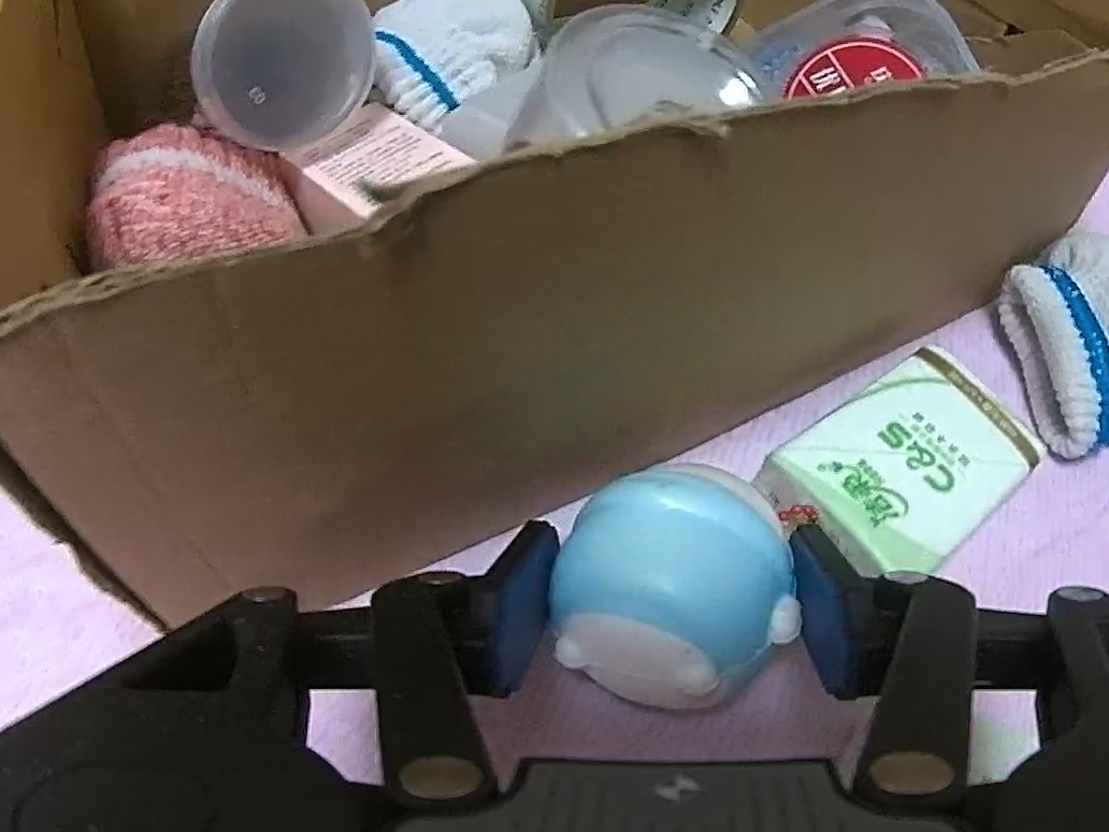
Check whether the blue-and-white round toy measures more than 0.64 inches from side to side.
a: No
b: Yes
Answer: b: Yes
Say the depth of the blue-and-white round toy.
a: 2.6 inches
b: 1.5 inches
c: 4.6 inches
d: 8.2 inches
Answer: c: 4.6 inches
What depth does the camera see the cardboard box at?
a: 2.3 inches
b: 1.1 inches
c: 9.0 inches
d: 4.5 inches
Answer: d: 4.5 inches
Please tell me the depth of the pink cloth as seen from the camera.
a: 3.1 inches
b: 1.9 inches
c: 5.2 inches
Answer: c: 5.2 inches
